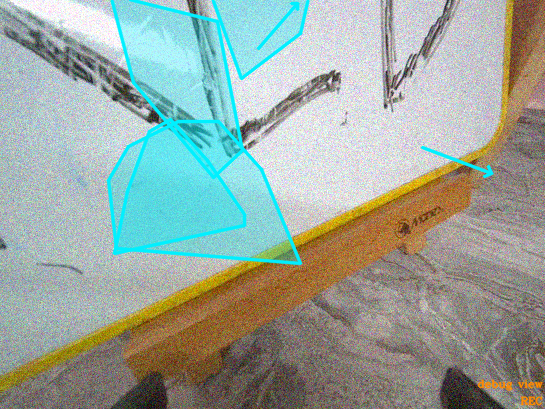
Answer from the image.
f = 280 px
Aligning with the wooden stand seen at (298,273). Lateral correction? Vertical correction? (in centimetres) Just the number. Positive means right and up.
-0.3, 1.3

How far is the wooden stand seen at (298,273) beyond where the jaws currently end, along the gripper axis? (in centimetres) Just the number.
4.0

